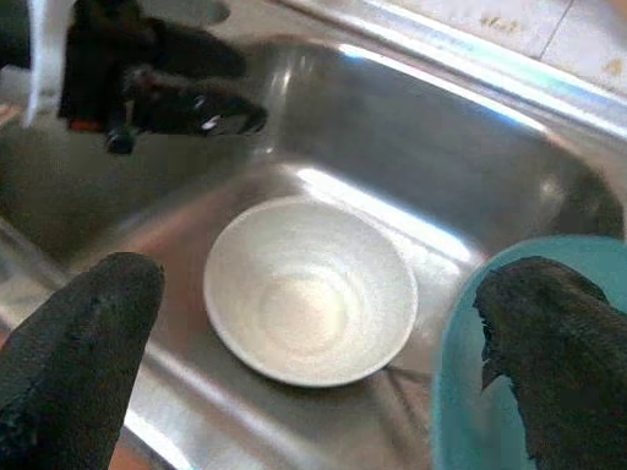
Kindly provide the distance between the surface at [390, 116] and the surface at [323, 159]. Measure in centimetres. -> 8.6 centimetres
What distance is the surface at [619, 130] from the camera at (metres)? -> 0.438 metres
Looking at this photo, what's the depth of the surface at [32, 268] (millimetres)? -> 184 millimetres
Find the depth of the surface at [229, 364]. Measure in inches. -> 14.5 inches
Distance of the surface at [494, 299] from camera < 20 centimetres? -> Yes
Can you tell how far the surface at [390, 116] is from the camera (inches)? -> 18.8 inches
